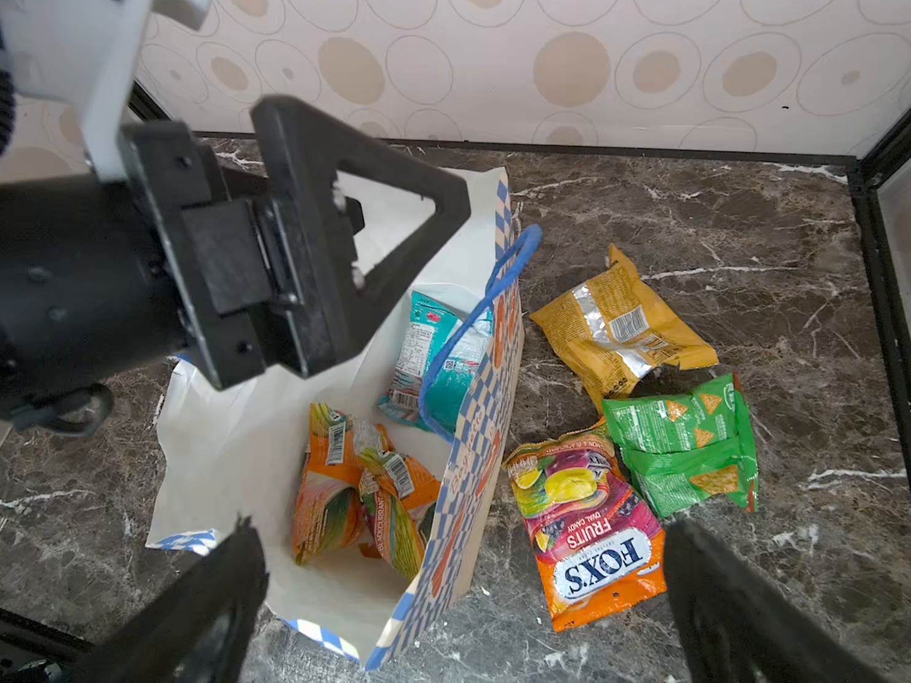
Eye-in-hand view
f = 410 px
What's the range from the camera to the orange packet? Use a full sentence.
=> The camera is separated from the orange packet by 40.9 centimeters.
What direction, left or right, puts the gripper in line with the orange packet? Use a full sentence.
=> Relative to my fingers, the orange packet is on my right.
